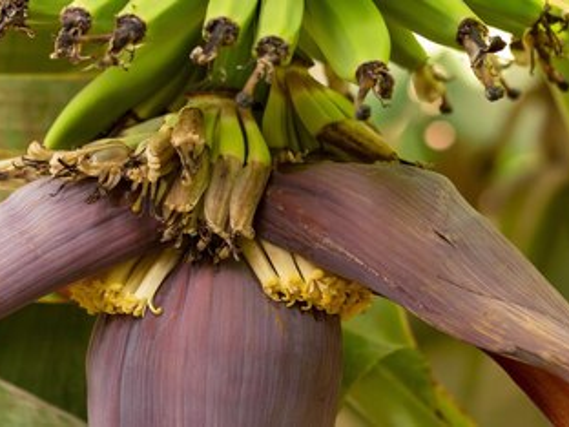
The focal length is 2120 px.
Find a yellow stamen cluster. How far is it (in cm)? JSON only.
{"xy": [303, 281], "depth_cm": 93.7}
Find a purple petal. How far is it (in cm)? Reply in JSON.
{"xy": [434, 263], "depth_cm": 90.2}
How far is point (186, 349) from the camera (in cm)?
92.5
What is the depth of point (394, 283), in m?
0.907
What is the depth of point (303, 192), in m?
0.937
